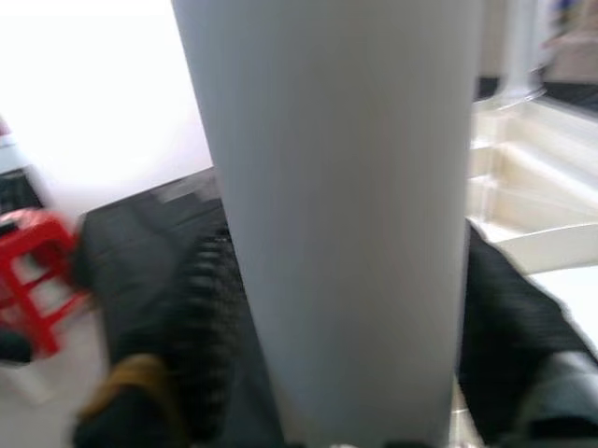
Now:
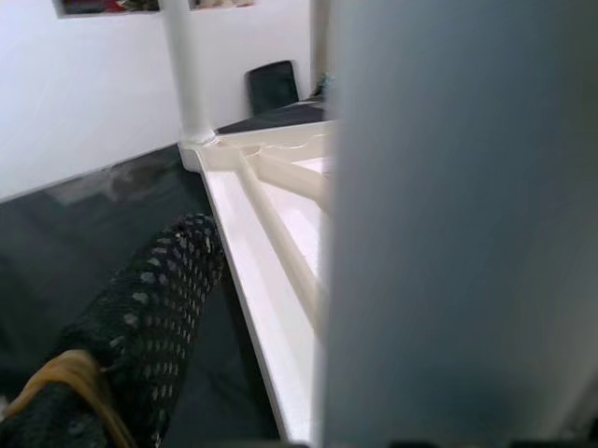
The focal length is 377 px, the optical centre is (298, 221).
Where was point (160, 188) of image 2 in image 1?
hidden
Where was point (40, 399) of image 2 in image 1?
on the gripper
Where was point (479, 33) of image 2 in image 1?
out of view
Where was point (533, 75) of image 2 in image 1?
out of view
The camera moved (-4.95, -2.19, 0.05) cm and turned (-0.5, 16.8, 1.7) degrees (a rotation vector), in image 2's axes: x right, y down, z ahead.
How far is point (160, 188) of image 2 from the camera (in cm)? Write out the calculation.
Same point in image 1: hidden, so can't triangulate
Estimated depth ~ 48.7 cm
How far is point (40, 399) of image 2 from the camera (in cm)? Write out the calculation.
Same point in image 1: it moves with the camera, so can't triangulate
Estimated depth ~ 5.0 cm
